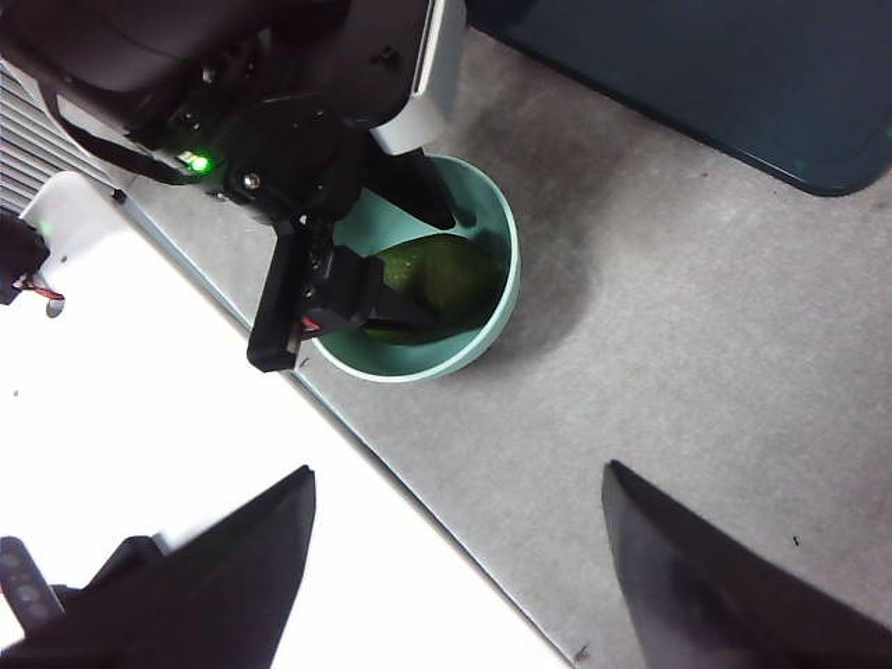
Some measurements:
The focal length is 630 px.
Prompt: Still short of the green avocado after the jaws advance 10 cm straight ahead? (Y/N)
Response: Y

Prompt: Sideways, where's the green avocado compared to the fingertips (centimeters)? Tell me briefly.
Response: Probably 0.7 cm left.

